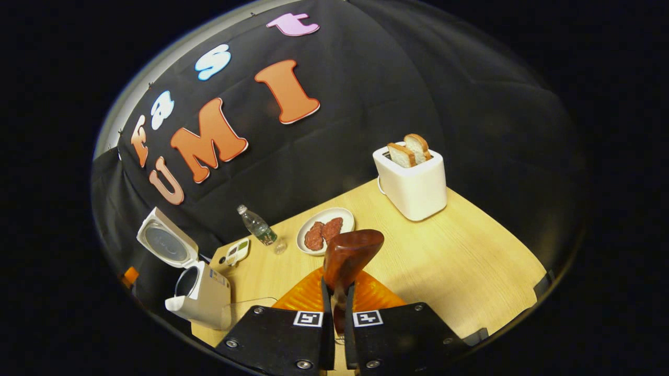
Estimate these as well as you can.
Depth order question: does the spot at pixel (417, 154) come after the spot at pixel (375, 249) going away from the camera? Answer yes or no.
Yes
What's the front-to-back distance from the spot at pixel (200, 159) to the spot at pixel (217, 223), relative to the camera? Roughly is fine.
Looks like 15 cm.
Between the spot at pixel (427, 83) and the spot at pixel (217, 223), what's the distance? Roughly is fine.
Close to 123 cm.
From this vantage point, how far off is the spot at pixel (322, 78)? Roughly is fine.
It's about 48 cm away.
Estimate how far the spot at pixel (200, 159) lies from the spot at pixel (322, 78) in the physical scene. Roughly is fine.
Around 63 cm.
How far does the camera sit from the spot at pixel (427, 83)? Roughly is fine.
Around 47 cm.
Let me know the depth of the spot at pixel (413, 103). Roughly is fine.
Roughly 55 cm from the viewpoint.
